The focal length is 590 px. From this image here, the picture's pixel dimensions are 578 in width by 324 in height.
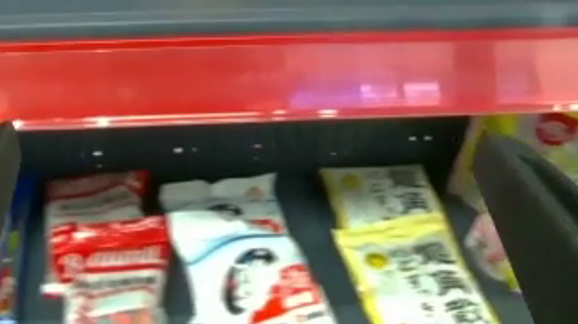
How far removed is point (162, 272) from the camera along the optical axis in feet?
1.906

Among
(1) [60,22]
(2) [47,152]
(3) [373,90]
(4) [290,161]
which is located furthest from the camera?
(4) [290,161]

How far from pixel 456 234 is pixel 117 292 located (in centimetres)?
38.4

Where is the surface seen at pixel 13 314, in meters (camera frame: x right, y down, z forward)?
(-0.267, 0.148, 0.540)

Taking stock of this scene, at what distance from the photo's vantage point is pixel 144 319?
543 millimetres

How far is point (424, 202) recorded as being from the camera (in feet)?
2.286

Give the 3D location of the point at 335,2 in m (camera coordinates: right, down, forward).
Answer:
(0.021, -0.073, 0.276)

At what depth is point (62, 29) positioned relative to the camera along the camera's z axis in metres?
0.245

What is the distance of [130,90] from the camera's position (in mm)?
253

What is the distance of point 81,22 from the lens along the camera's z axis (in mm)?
249

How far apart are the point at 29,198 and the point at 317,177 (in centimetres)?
33.9

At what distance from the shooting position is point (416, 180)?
2.370 feet

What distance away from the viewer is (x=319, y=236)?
66.3cm

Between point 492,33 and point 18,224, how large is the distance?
52.5 centimetres

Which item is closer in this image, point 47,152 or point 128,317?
point 128,317

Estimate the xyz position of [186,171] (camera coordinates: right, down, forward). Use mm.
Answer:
(-124, 12, 698)

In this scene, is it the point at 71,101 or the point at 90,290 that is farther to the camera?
the point at 90,290

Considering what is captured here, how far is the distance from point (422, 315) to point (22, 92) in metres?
0.463

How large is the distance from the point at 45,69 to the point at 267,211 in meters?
0.438

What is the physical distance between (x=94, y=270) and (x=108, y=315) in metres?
0.050

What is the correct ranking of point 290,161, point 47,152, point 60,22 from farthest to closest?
1. point 290,161
2. point 47,152
3. point 60,22

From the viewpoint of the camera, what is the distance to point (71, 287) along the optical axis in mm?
548
